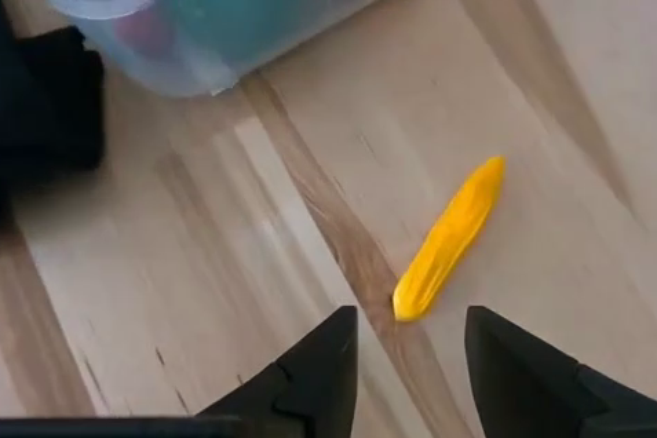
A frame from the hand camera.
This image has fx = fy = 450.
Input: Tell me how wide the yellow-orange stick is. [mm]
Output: 14 mm
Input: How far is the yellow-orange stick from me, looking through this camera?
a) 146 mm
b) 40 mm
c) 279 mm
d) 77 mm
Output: a) 146 mm
